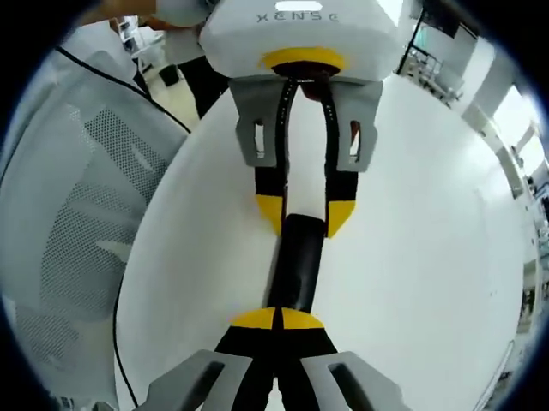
Q1. Estimate the distance from the camera to the point at (349,115). Answer in millimeters. Digits only.
A1. 87

Q2. Using depth, how far is the point at (123,196) from the point at (238,272) (millimeters)? Digits only.
A2. 183

Q3. Tell me the distance from the camera to the point at (371,252). Answer in millimeters. Digits only.
A3. 167

